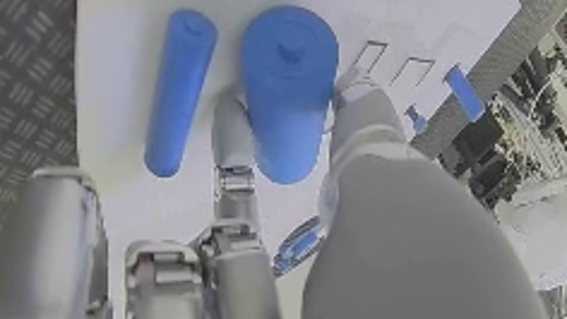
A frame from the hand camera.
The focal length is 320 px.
the blue rod maximum length:
5.2 centimetres
the blue rod camera range:
9.5 centimetres
